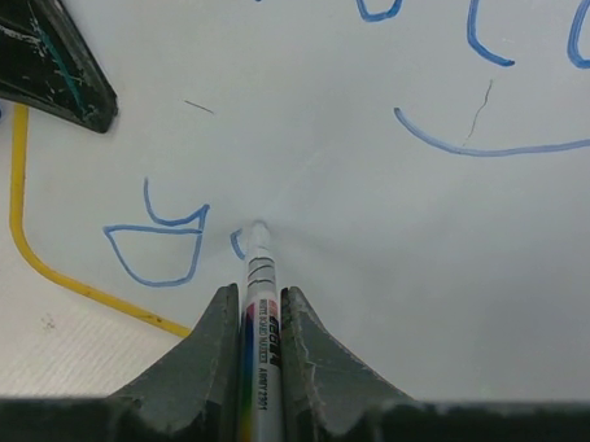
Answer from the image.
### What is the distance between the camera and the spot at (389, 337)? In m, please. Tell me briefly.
In this image, the depth of the spot at (389, 337) is roughly 0.232 m.

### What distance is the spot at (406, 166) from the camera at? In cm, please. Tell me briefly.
The distance from the camera to the spot at (406, 166) is 19.8 cm.

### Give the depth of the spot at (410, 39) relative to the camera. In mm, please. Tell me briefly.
The distance from the camera to the spot at (410, 39) is 179 mm.

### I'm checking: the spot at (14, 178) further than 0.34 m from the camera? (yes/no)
No.

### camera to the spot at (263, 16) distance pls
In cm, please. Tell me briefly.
The z-distance from the camera to the spot at (263, 16) is 18.5 cm.

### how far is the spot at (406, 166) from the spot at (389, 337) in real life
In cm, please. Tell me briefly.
The straight-line distance between the spot at (389, 337) and the spot at (406, 166) is 7.5 cm.

